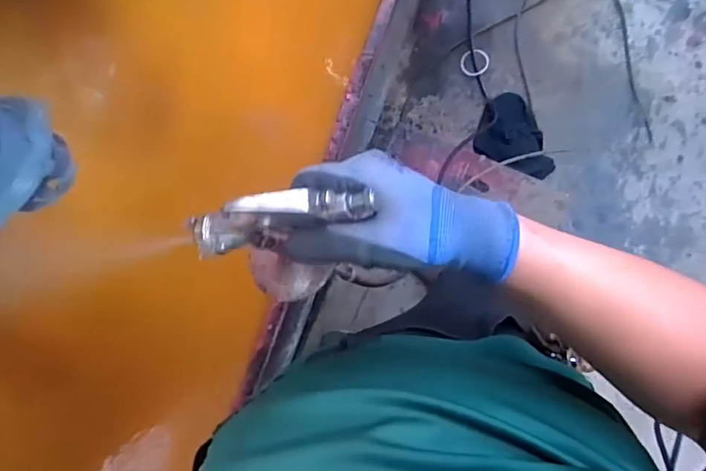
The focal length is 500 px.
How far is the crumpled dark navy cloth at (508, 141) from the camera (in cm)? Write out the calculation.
Edges: (475, 133), (555, 167)
Physical size ≈ 25.2 cm
Apparent size = √((555 − 475)² + (167 − 133)²) = 87 px
Depth = focal length × physical size ÷ apparent size = 500 × 25.2 ÷ 87 = 144.8 cm
